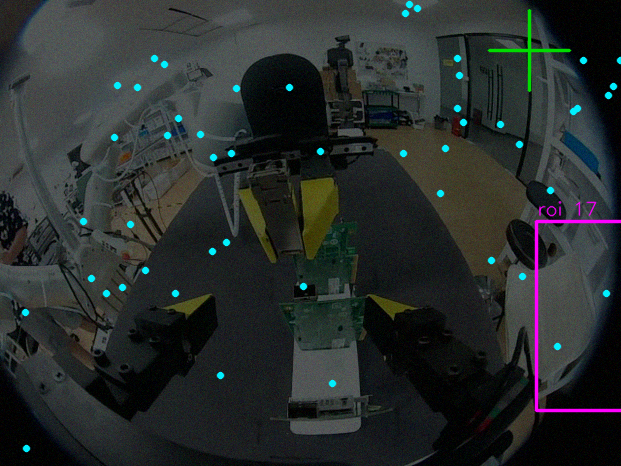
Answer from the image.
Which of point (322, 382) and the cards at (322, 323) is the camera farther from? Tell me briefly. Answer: point (322, 382)
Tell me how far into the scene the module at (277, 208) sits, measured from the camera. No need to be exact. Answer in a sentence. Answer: I'd estimate 8 cm.
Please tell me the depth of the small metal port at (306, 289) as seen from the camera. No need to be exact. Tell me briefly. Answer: About 13 cm from the camera.
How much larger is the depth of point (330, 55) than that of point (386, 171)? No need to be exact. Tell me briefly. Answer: Close to 112 cm.
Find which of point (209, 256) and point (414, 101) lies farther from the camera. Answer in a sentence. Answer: Point (414, 101) is further away.
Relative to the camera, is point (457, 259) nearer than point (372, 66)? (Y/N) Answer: Y.
